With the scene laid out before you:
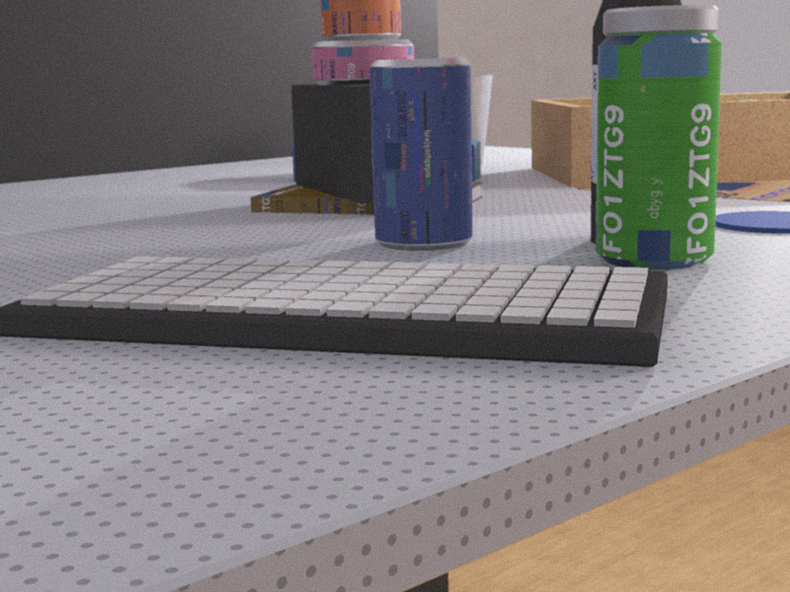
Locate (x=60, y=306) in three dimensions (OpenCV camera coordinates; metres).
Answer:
(-0.155, 0.005, 0.499)

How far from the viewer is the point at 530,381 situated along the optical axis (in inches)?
16.13

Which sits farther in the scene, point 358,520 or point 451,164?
point 451,164

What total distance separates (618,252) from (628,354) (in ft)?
0.671

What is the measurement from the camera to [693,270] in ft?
1.996

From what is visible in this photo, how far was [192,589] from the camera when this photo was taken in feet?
0.858

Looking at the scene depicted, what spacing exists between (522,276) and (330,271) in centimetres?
9.9

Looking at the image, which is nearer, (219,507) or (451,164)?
(219,507)

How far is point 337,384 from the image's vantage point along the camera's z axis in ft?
1.354

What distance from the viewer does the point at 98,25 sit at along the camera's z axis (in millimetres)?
1245

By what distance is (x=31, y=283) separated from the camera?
0.629 meters

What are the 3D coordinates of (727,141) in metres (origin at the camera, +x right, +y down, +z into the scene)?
(0.312, -0.145, 1.007)

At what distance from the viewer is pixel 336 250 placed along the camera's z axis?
710 mm

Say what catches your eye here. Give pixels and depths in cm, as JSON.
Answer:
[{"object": "keyboard", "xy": [360, 308], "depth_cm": 46.3}, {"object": "jar", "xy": [657, 136], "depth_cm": 59.3}]

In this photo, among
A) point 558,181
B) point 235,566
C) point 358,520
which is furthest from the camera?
point 558,181

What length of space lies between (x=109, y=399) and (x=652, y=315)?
222mm

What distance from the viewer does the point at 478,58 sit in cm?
509.2

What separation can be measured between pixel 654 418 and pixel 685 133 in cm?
26.4
